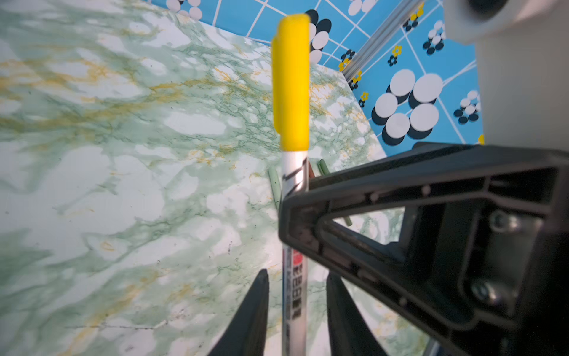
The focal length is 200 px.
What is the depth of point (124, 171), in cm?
22.2
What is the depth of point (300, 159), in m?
0.07
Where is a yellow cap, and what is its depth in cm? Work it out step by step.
Position in the image: (291, 62)
Edges: (273, 82), (309, 82)
Size in the image = 309 - 273 = 36 px
Physical size ≈ 1.2 cm
Depth = focal length · physical size / size in the image = 200 · 1.2 / 36 = 6.7 cm
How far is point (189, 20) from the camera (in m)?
0.39
